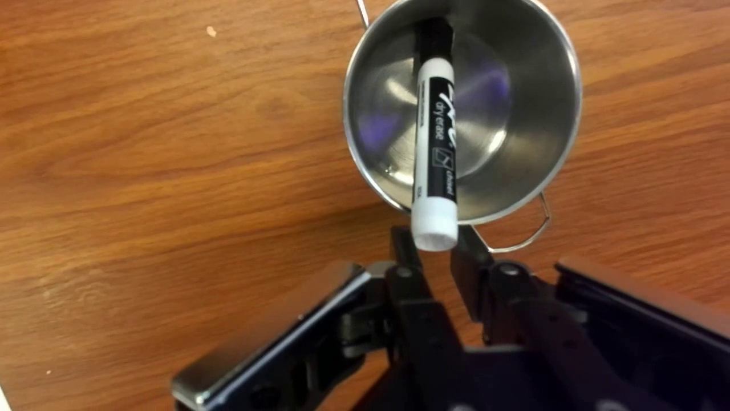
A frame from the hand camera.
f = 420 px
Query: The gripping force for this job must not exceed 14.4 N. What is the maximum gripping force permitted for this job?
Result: 14.4 N
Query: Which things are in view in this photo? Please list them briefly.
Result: A marker, a metal pot, a wooden surface and a gripper.
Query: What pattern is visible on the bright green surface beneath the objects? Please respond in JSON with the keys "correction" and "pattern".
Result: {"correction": "The surface is brown, not bright green.", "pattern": "wood grain"}
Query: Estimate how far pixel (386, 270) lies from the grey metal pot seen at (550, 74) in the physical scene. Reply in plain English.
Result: I'd say 4.4 inches.
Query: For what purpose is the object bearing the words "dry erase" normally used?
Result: It is normally used for writing or drawing on a whiteboard.
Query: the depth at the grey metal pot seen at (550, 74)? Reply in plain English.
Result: Looks like 6.9 inches.
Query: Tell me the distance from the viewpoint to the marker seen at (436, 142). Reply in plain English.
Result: Close to 6.6 inches.
